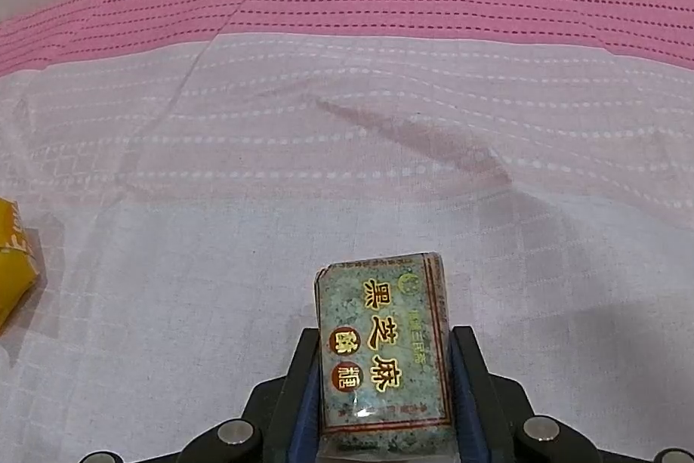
The grey-green sesame cake packet at [384, 354] — how wide is it in reality in m?
=> 0.028 meters
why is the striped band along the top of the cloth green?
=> it's not green, it's pink
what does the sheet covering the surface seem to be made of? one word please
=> fabric
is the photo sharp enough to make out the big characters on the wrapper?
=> yes, they're fairly clear
